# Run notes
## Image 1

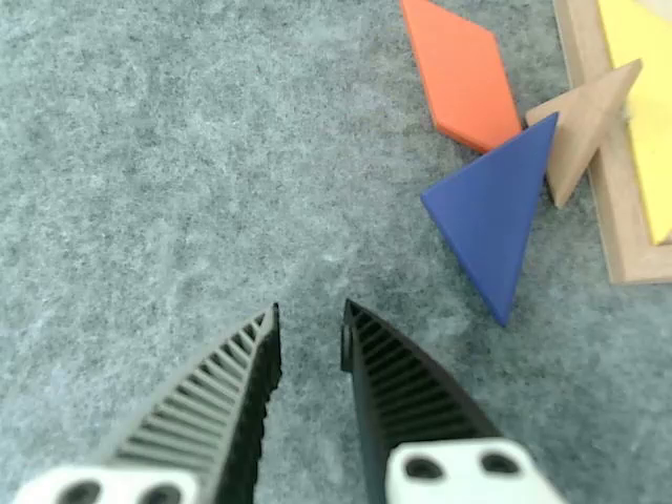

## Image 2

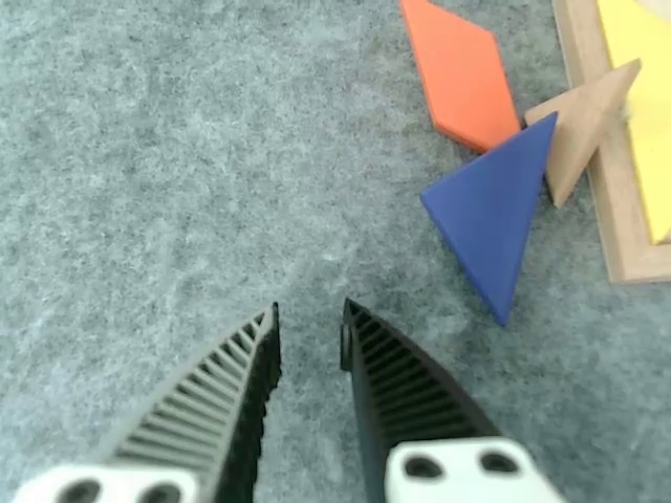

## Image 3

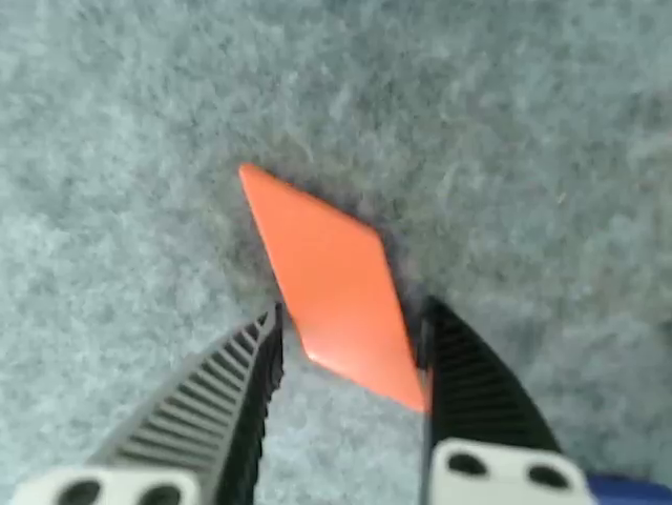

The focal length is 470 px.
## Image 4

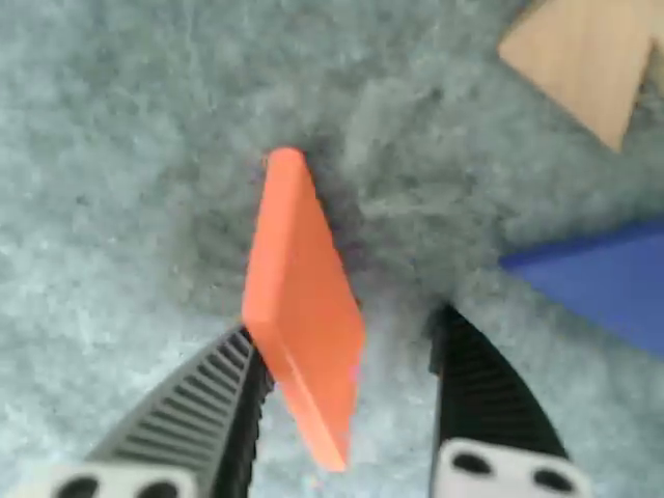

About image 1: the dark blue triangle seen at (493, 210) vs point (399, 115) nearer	The dark blue triangle seen at (493, 210)
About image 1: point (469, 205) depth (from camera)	0.145 m
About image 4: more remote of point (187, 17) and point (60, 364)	Point (60, 364)
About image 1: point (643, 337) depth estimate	0.146 m
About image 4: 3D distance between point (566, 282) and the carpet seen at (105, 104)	0.106 m
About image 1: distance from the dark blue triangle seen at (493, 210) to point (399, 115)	0.049 m
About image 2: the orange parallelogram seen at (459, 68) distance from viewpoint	0.156 m
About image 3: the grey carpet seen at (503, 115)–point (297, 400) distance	0.089 m
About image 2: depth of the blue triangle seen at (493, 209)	0.143 m
